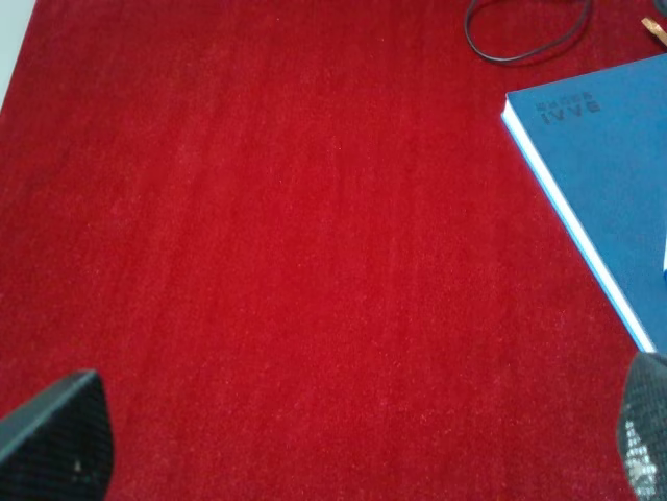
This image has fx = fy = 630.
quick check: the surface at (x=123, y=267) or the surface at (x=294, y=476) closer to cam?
surface at (x=294, y=476)
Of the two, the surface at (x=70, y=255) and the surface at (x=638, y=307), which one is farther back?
surface at (x=70, y=255)
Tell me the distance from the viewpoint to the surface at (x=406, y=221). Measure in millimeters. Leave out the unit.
407
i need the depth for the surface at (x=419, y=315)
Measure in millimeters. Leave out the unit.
374
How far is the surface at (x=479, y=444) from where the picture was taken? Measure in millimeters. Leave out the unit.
336
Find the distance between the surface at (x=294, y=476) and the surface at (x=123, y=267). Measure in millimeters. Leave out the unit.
168
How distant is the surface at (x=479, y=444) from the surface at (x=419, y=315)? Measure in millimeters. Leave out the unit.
78
